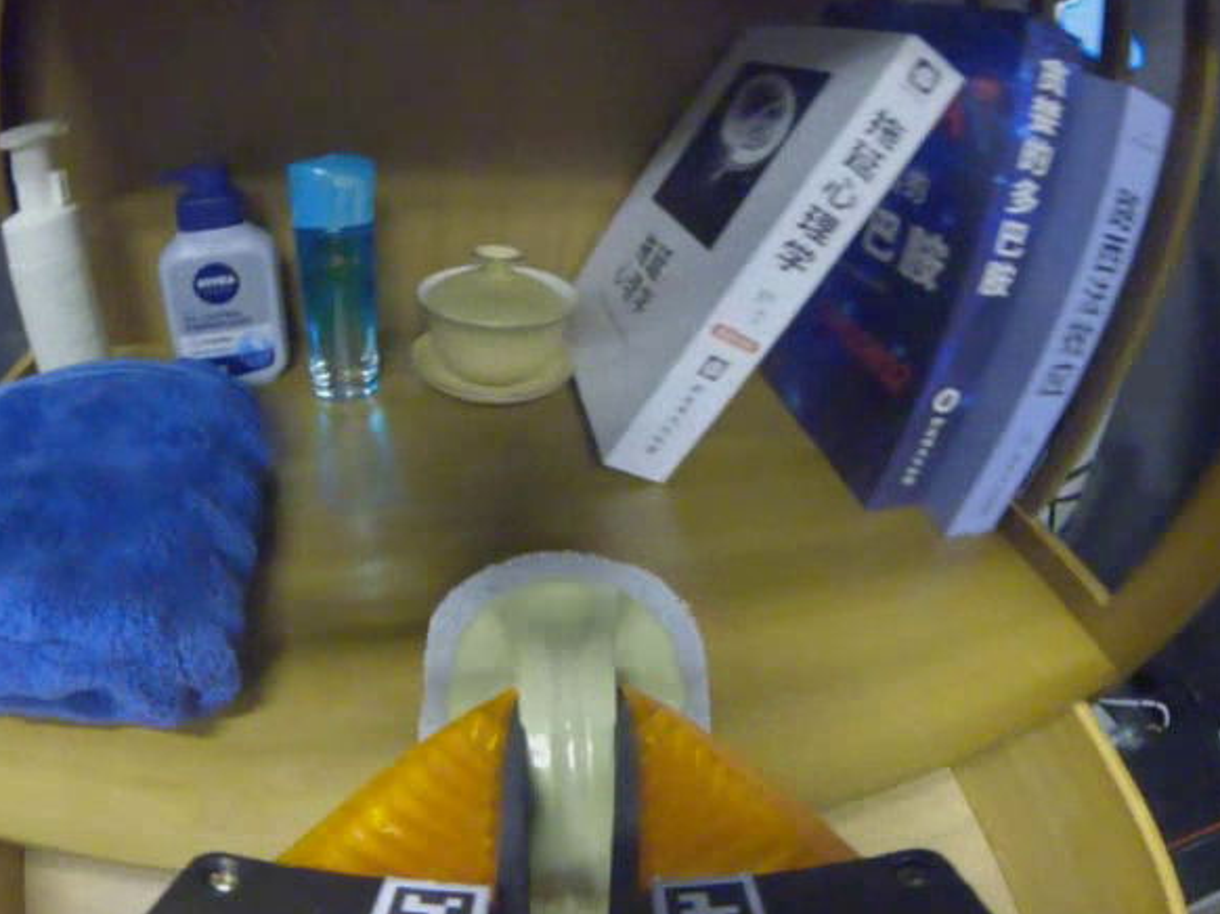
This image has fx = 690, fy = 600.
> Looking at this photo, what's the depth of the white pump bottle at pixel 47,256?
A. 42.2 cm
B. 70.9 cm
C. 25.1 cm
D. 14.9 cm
C. 25.1 cm
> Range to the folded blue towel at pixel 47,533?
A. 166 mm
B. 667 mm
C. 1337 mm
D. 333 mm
A. 166 mm
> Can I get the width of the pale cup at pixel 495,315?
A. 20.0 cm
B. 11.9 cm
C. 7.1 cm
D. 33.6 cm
C. 7.1 cm
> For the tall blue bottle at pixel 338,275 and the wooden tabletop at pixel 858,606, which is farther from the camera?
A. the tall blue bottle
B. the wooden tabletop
A. the tall blue bottle
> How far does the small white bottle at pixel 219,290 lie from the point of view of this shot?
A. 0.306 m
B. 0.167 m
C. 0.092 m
A. 0.306 m
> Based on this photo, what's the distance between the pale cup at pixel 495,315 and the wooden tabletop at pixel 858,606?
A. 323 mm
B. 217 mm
B. 217 mm
